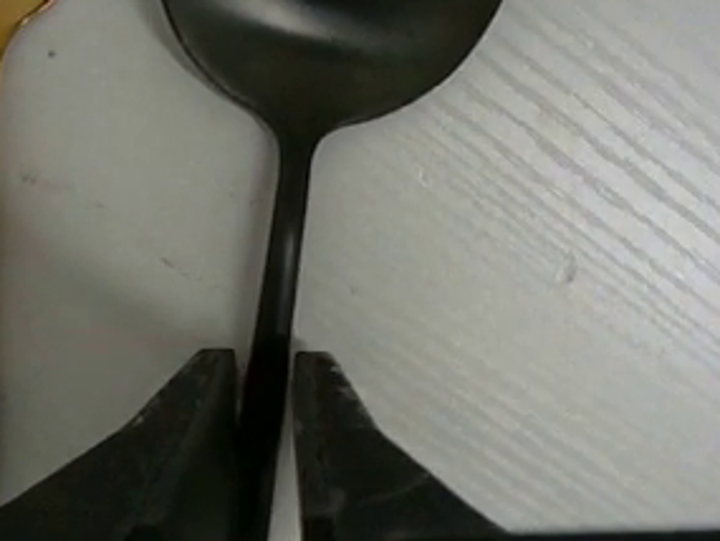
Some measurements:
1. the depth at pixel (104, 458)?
about 9.7 cm
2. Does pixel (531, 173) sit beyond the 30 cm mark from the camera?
no
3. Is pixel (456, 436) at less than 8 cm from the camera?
no
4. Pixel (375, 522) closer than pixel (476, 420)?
yes
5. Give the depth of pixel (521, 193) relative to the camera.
about 15.4 cm
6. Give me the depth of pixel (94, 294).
about 14.7 cm
